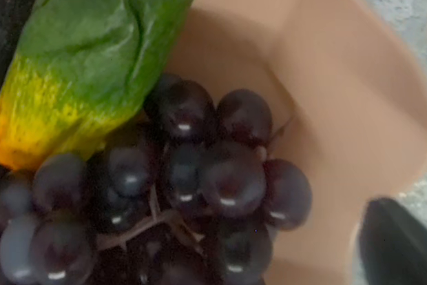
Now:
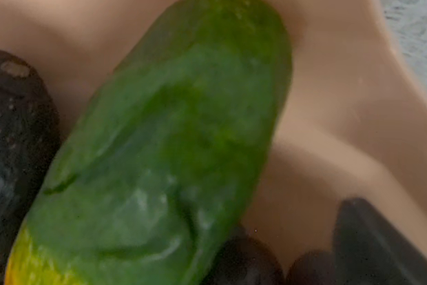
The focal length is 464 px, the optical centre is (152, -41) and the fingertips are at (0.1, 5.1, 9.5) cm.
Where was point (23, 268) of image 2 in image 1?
[11, 88]
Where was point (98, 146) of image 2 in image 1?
out of view
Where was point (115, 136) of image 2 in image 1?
out of view
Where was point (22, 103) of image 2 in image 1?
out of view
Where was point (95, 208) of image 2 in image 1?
[70, 8]
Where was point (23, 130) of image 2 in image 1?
out of view
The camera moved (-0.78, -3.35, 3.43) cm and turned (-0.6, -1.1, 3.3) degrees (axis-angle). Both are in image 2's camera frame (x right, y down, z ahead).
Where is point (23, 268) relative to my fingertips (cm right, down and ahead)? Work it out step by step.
Same point in image 1: (11, 88)
Lens distortion: small
Corrected for the turn = (11, 88) rotated by (0.6, 1.1, -3.3) degrees = (29, 90)
Shift in y = 90 − 268 = -178 px
Pixels from centre = 90 − (-41) = 131 px
Depth = (focal length × move down − pixels from centre × move ahead) / shift = (464 × (-3.35) − 131 × 3.43) / (-178) = (-1554.4 − 449.33) / (-178) = -2003.73 / (-178) = 11.3 cm
Right of the camera ≈ -3.1 cm
Down from the camera ≈ 7.0 cm
Offset = (right, down, depth) − fingertips = (-3.1, 7.0, 11.3) − (0.1, 5.1, 9.5) = (-3.2, 1.9, 1.8) cm
Between the fingers? no
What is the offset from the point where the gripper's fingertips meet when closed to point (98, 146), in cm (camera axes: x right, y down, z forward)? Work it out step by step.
Same point in image 1: out of view, so can't triangulate
Estimated depth ≈ 9.8 cm
Right of the camera ≈ -1.1 cm
Down from the camera ≈ 3.7 cm
Offset = (right, down, depth) − fingertips = (-1.1, 3.7, 9.8) − (0.1, 5.1, 9.5) = (-1.2, -1.4, 0.3) cm
Between the fingers? maybe
